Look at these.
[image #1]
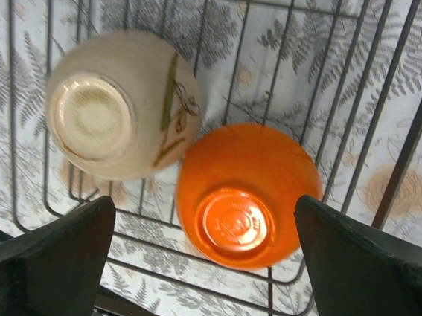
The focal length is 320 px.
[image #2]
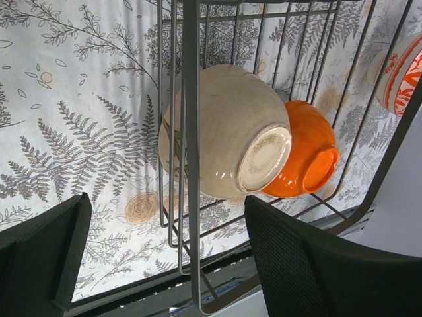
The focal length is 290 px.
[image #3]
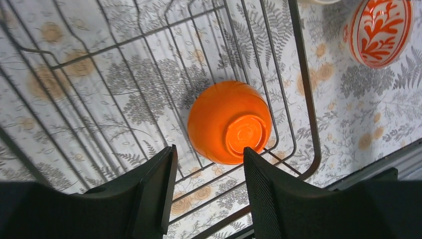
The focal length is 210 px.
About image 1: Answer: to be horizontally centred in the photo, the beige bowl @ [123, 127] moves right.
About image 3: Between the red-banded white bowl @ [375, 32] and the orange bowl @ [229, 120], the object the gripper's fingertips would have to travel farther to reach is the red-banded white bowl.
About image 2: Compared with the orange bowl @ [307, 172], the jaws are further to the left in the image.
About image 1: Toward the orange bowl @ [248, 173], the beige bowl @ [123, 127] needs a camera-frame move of 80 mm to the right, 29 mm down and 9 mm forward.
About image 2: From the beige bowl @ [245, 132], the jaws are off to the left as seen in the photo.
